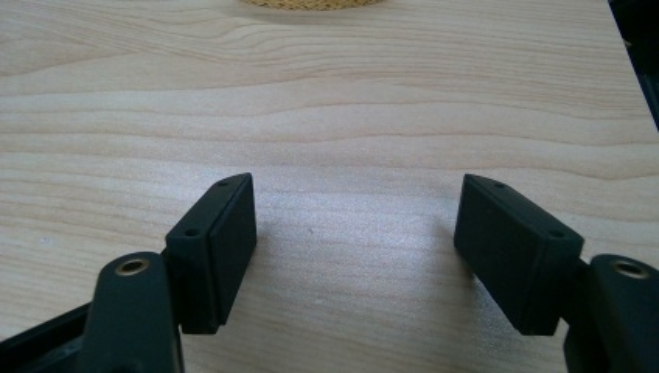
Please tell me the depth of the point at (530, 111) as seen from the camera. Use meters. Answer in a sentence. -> The camera sees the point at (530, 111) at a depth of 0.137 m.
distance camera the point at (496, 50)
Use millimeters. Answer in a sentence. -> The distance between the lens and the point at (496, 50) is 153 mm.
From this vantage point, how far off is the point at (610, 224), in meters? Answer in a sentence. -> The distance between the lens and the point at (610, 224) is 0.114 m.
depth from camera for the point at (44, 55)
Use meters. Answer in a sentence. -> The depth of the point at (44, 55) is 0.146 m.
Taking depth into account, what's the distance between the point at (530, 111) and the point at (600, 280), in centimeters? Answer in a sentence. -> Measured in 3D, the distance from the point at (530, 111) to the point at (600, 280) is 9.7 cm.
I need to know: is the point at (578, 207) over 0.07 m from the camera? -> Yep.
